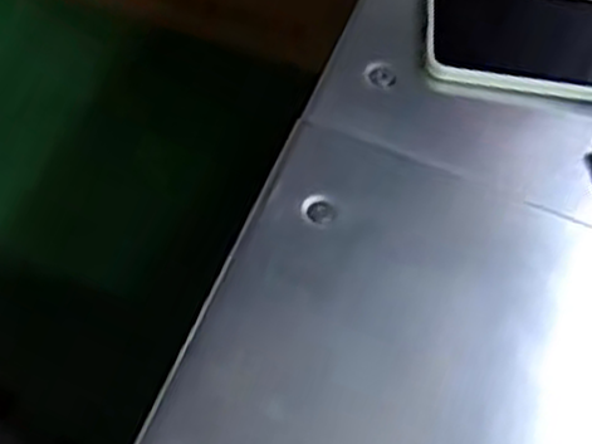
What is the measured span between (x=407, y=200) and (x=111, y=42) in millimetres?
1188

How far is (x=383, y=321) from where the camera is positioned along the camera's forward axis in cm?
46.6

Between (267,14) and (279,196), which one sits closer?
(279,196)

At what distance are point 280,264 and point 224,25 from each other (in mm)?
1101

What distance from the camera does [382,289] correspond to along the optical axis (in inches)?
18.86

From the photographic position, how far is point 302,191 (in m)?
0.507

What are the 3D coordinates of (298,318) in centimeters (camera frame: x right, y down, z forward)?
(0.1, 4.4, 45.7)

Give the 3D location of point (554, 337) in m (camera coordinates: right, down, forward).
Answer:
(0.121, 0.054, 0.483)

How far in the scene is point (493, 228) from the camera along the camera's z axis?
1.693 ft

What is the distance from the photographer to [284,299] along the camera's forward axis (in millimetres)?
462

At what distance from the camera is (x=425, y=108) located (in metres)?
0.566

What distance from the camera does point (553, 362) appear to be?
0.475 meters

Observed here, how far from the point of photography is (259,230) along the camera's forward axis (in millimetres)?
493

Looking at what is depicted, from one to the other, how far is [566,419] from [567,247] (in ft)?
0.313

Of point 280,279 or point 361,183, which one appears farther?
point 361,183

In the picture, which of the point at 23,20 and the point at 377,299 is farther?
the point at 23,20

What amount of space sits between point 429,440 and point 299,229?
4.76 inches

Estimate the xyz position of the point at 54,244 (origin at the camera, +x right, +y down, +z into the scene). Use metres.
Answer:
(-0.358, 0.034, 1.452)

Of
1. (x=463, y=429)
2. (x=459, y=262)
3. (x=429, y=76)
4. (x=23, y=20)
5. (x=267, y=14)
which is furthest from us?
(x=23, y=20)

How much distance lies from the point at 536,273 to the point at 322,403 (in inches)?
5.25

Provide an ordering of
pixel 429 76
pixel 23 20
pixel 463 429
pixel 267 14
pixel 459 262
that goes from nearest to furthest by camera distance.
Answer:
pixel 463 429 < pixel 459 262 < pixel 429 76 < pixel 267 14 < pixel 23 20

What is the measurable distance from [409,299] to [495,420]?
6.7 centimetres

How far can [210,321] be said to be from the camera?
1.454 feet
